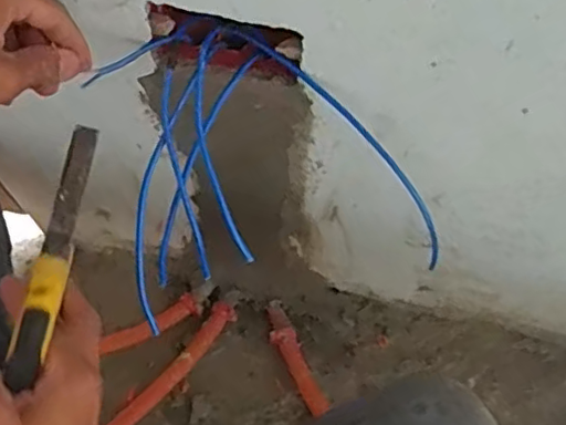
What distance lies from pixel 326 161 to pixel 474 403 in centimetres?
21.4

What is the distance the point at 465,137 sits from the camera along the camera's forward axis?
0.427m

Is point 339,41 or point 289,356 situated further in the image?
point 289,356

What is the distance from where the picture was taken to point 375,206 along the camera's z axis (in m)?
0.541

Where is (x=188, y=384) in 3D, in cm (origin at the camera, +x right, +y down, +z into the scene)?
(-10.6, 19.4, 73.5)

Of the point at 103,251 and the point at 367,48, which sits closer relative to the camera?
the point at 367,48

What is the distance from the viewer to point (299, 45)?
1.268 ft

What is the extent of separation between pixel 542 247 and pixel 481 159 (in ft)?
0.444

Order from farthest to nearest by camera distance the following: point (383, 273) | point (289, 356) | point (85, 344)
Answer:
point (289, 356) → point (383, 273) → point (85, 344)

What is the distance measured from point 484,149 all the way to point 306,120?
0.119 m

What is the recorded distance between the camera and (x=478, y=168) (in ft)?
1.510

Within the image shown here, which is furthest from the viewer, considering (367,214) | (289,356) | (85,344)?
(289,356)

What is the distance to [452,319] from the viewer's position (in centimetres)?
73.4

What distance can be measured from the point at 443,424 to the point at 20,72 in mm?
371

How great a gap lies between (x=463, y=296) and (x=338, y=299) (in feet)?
0.472

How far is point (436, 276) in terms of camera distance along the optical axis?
0.652 m

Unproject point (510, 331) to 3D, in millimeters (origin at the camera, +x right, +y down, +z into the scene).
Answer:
(250, 131, 732)

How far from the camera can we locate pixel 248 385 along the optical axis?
2.442ft

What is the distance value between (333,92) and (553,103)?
127 mm

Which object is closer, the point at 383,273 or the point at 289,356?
the point at 383,273

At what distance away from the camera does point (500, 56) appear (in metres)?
0.355

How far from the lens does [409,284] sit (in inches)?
26.95

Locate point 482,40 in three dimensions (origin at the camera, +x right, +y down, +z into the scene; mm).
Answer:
(104, -90, 347)
